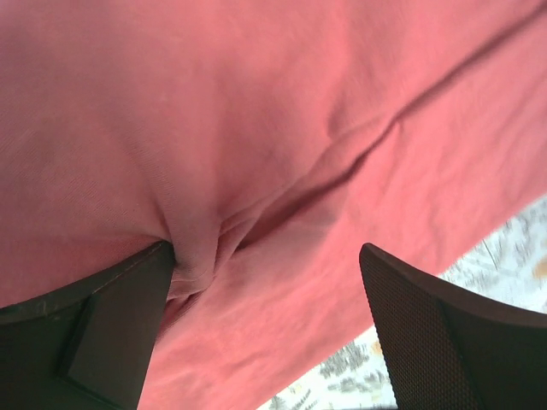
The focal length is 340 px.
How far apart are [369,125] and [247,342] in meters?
0.14

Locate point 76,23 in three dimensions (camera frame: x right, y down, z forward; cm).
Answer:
(-5.3, -5.2, 9.2)

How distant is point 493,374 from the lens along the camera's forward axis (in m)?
0.06

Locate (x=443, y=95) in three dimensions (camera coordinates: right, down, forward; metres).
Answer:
(0.083, -0.053, 0.156)

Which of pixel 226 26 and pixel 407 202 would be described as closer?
pixel 226 26

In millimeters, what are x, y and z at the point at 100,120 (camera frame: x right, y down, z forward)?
(-55, -29, 111)

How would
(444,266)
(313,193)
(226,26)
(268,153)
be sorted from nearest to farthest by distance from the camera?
(226,26), (268,153), (313,193), (444,266)

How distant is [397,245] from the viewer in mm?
203

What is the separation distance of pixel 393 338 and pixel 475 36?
0.13m

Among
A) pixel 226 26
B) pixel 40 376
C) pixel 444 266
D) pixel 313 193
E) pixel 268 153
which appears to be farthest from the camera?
pixel 444 266

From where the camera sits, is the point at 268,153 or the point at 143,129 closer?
the point at 143,129

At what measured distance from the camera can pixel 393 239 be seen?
200 millimetres

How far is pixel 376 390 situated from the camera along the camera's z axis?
13.51 inches

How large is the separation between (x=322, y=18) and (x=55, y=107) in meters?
0.09

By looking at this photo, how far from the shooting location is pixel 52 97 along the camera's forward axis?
10.2 cm

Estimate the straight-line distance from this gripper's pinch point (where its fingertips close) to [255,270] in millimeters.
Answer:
24

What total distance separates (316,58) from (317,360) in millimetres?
187

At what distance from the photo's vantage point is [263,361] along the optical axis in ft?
0.68

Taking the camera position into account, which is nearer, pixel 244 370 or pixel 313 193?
pixel 313 193

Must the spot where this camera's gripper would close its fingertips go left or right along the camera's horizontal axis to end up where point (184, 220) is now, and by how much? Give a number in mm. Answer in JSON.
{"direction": "left", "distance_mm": 33}

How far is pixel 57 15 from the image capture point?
9.0cm

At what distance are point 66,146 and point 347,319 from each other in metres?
0.18

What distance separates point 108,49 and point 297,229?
0.11 meters

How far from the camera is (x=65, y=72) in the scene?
0.326ft

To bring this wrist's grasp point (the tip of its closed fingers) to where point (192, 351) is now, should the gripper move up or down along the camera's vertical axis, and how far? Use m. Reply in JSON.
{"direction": "down", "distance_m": 0.059}

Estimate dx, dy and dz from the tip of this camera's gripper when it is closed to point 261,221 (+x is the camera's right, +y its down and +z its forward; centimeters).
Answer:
(-0.1, -1.2, 1.0)

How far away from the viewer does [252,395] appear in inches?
8.56
